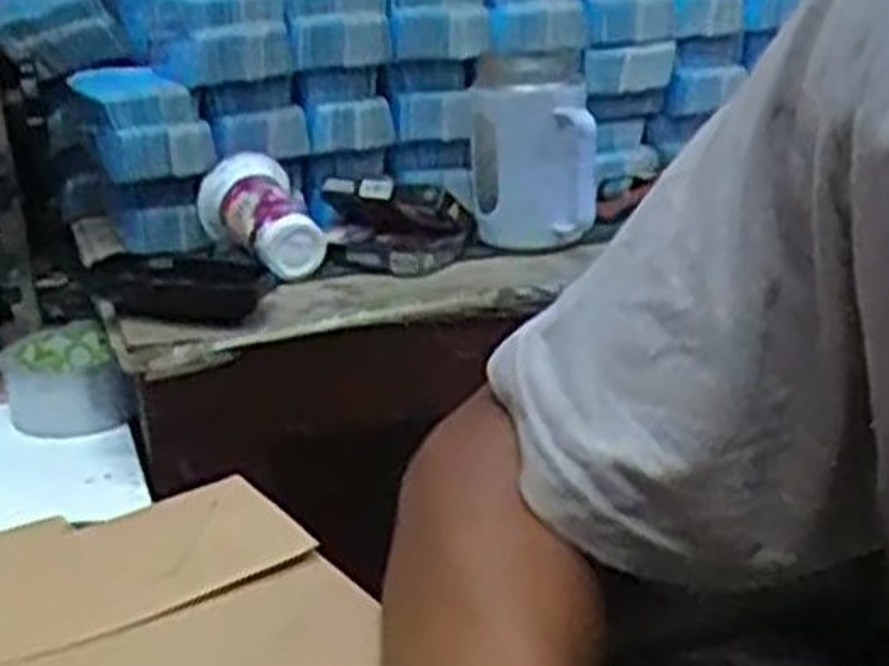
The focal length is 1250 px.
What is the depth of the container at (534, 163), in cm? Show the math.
Edges: (533, 55), (533, 250)
Real span ≈ 13.8 cm
Span in the image = 250 - 55 = 195 px
Depth = focal length · real span / span in the image = 1250 · 13.8 / 195 = 88.5 cm
